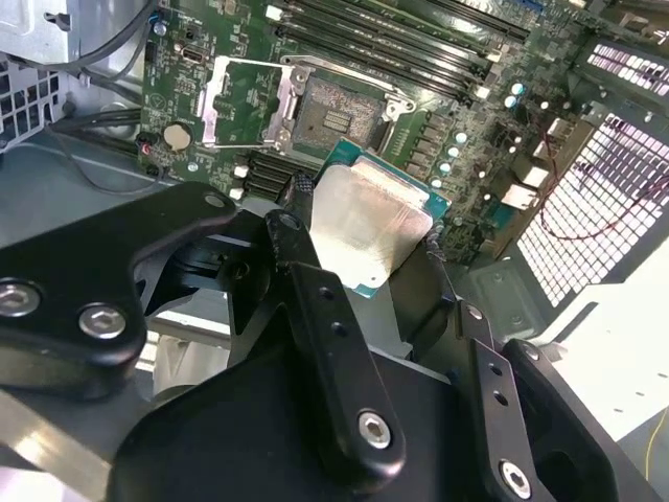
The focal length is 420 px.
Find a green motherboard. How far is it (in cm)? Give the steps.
Position in the image: (442, 86)
Edges: (143, 132), (537, 132)
Apparent size = 537 - 143 = 394 px
Real size ≈ 30.2 cm
Depth = focal length * real size / apparent size = 420 * 30.2 / 394 = 32.2 cm
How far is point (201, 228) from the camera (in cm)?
9.3
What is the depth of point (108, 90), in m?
0.320
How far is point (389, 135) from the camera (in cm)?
31.3
